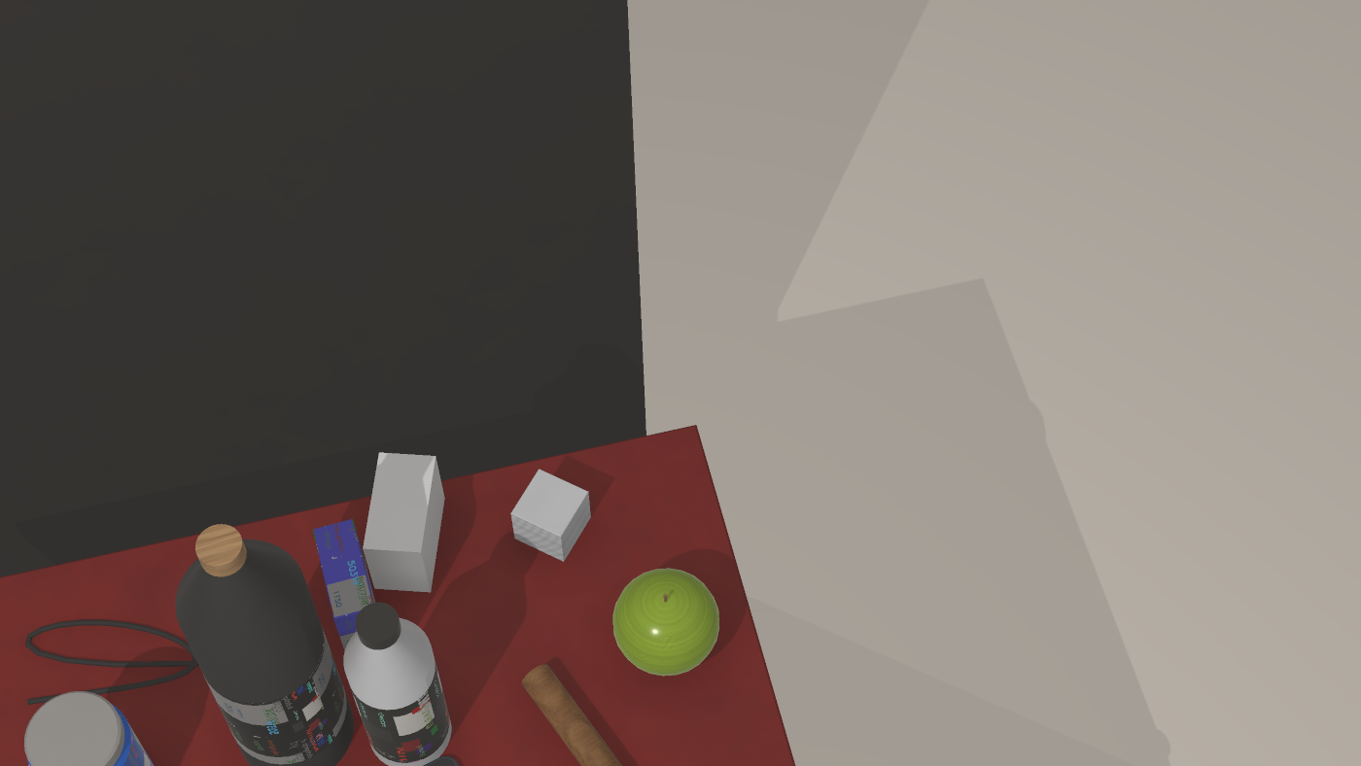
1. How far from the camera would you say the block at <551, 514> is?
about 1.70 m
2. what is distance of the bottle at <263, 651> to the camera
about 1.44 m
3. In this image, is the point at <934, 448> over 5.2 m away from the camera?
nope
4. Compare the depth of the point at <242, 608> and the point at <332, 401>; which is closer to the camera?
the point at <242, 608>
5. Which of these is closer to the viewer: the point at <220, 569> or the point at <1213, 80>?
the point at <220, 569>
6. The point at <185, 735> is how far from the camera?
about 1.66 m
7. Camera distance of the point at <998, 141>?
about 2.93 m
